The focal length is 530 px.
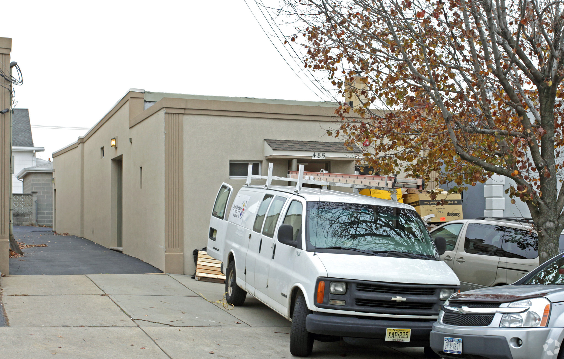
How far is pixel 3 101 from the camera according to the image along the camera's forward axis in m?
10.2

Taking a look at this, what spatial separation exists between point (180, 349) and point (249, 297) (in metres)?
3.77

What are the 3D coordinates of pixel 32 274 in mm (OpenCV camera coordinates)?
(-5081, 1943, 10766)

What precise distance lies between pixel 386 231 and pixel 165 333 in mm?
3258

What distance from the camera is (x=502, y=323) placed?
485 cm

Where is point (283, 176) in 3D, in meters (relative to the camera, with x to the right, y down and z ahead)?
(0.05, -0.08, 13.48)

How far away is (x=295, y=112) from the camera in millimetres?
13398

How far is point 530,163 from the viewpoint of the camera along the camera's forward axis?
8.30m

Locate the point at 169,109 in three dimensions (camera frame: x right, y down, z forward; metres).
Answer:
(-2.62, -1.64, 12.33)

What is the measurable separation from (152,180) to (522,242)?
868 cm

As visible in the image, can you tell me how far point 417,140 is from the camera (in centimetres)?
933

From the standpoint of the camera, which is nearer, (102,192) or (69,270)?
(69,270)

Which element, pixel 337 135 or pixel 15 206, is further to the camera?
pixel 15 206

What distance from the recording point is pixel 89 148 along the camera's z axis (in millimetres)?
22172

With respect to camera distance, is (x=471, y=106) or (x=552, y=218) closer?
(x=552, y=218)

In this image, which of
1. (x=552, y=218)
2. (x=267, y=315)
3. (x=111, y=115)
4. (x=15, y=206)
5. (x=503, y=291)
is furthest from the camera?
(x=15, y=206)

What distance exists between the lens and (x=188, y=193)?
41.1ft

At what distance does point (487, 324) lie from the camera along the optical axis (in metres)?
4.98

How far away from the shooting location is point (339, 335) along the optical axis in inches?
238

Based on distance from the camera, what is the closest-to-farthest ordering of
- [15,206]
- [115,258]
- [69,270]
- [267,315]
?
1. [267,315]
2. [69,270]
3. [115,258]
4. [15,206]

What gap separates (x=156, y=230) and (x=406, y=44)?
24.6 ft

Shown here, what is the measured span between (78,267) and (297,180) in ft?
22.2

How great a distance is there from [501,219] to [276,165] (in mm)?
5948
